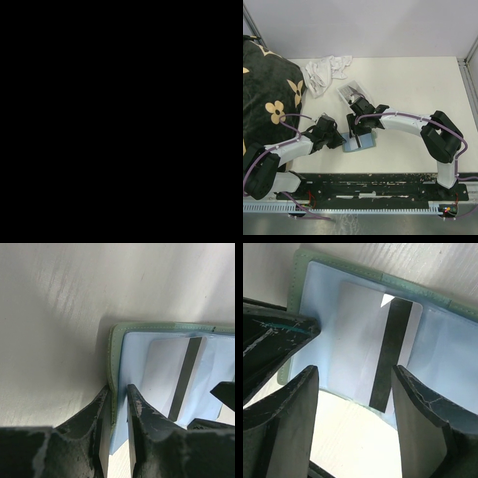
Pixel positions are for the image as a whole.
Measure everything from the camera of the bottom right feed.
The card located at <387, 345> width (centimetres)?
The width of the card located at <387, 345> is 5.6 centimetres.
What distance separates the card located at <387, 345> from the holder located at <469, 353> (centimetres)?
As the crow flies, the card located at <387, 345> to the holder located at <469, 353> is 5.1 centimetres.
